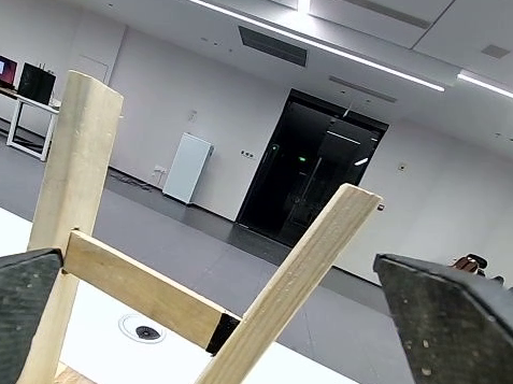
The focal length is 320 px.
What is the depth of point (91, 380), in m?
0.296
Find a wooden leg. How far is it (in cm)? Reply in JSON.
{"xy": [307, 264], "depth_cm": 16.2}
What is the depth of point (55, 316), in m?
0.224
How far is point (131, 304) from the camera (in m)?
0.198
